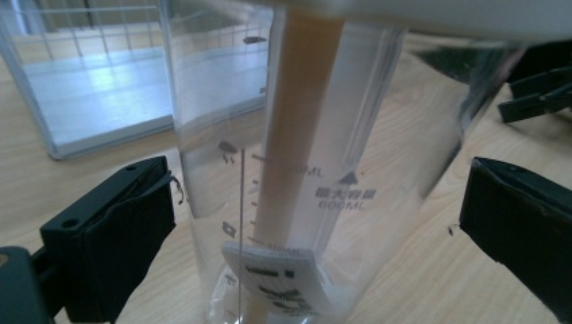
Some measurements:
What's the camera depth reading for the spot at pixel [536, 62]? 37.5 cm.
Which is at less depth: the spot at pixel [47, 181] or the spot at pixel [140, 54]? The spot at pixel [47, 181].
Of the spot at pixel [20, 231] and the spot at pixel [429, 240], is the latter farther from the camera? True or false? True.
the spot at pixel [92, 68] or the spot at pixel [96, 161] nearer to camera The spot at pixel [96, 161].
